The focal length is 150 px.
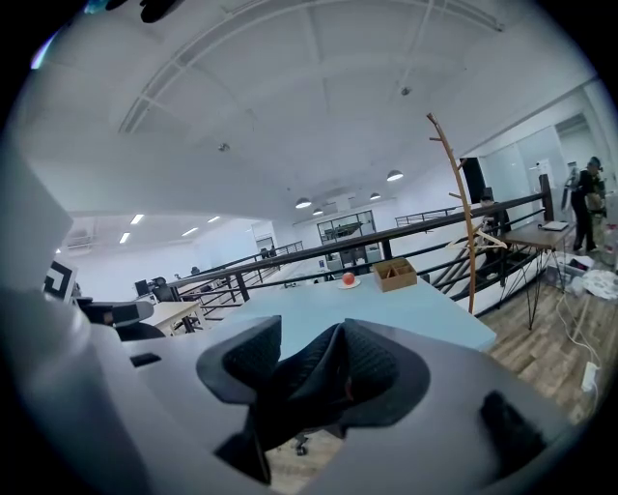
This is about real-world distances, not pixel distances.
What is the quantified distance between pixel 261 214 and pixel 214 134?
2.79 m

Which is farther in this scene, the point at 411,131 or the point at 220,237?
the point at 220,237

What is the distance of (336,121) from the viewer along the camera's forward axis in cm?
275.8

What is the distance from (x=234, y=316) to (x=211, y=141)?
135.14 inches

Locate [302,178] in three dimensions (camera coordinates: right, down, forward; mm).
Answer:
(-353, -2491, 5069)

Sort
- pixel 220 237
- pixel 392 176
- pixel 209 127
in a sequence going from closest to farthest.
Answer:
pixel 209 127, pixel 392 176, pixel 220 237

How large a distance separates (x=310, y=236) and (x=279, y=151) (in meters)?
4.68

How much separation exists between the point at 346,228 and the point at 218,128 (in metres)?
6.52

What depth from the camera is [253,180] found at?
4.19 m

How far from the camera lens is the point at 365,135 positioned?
10.961ft

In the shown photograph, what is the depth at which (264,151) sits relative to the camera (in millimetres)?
3227

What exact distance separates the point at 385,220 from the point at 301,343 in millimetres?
7931

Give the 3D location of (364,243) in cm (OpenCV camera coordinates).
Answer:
(41.5, -2.2, 111.7)

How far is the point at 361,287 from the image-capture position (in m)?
0.84

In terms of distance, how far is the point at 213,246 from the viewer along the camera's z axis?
234.46 inches

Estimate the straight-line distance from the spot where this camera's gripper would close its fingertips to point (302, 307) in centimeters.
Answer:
73.3

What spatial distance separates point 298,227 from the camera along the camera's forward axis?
7554 millimetres

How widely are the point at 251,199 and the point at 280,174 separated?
128.0cm

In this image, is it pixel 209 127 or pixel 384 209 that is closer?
pixel 209 127

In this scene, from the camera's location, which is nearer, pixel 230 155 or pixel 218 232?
pixel 230 155

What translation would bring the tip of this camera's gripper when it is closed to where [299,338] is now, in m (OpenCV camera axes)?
(-0.043, 0.317, 0.414)

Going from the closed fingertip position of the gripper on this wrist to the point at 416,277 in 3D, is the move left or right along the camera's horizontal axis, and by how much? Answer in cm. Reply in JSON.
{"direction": "right", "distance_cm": 55.0}

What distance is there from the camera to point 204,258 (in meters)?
5.94

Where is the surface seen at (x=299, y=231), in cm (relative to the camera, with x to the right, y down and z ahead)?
(-65.4, -75.7, 758.2)

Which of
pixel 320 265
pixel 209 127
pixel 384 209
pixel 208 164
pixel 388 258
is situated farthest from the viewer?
pixel 320 265

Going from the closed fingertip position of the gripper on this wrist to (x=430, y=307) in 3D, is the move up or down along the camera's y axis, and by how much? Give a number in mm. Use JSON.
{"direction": "down", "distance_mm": 190}

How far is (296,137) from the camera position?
10.083ft
